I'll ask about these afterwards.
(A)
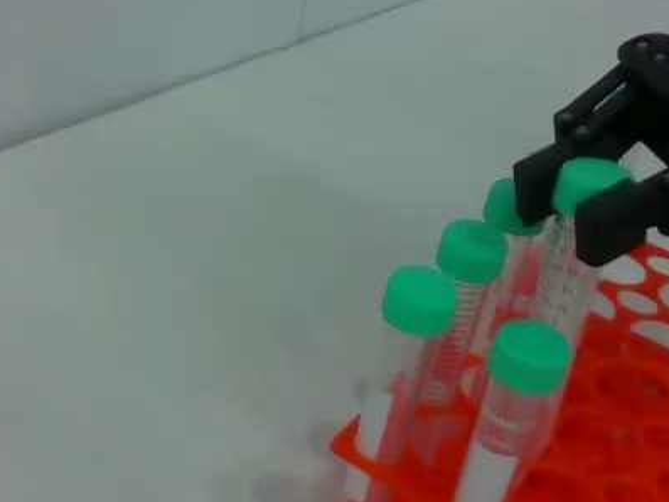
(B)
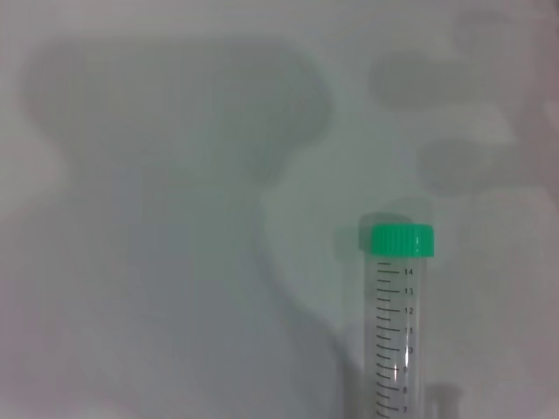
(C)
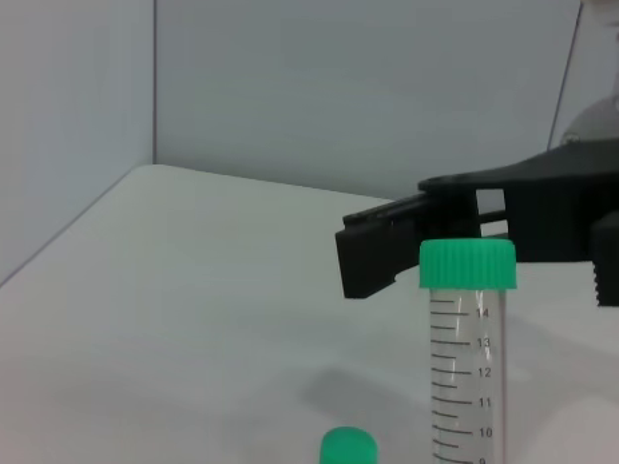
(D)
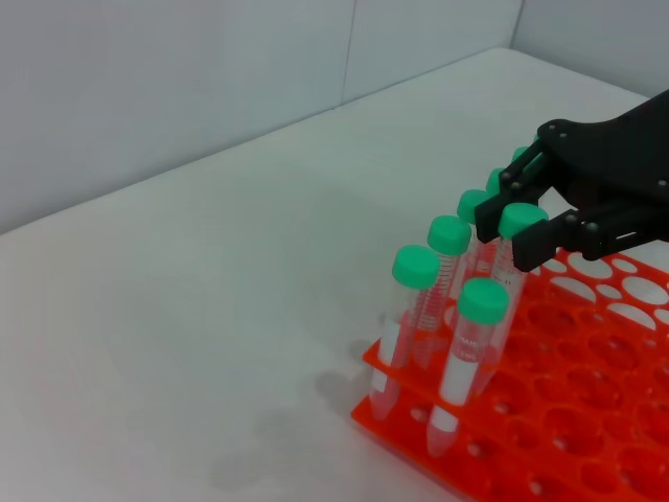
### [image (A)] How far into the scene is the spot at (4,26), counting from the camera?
50.8 cm or so.

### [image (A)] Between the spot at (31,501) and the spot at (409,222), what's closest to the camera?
Looks like the spot at (31,501).

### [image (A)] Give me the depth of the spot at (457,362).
Depth: 34.9 cm.

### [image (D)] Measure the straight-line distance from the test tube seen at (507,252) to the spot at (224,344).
approx 18.4 cm

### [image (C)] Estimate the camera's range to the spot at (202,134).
It's roughly 81.2 cm from the lens.

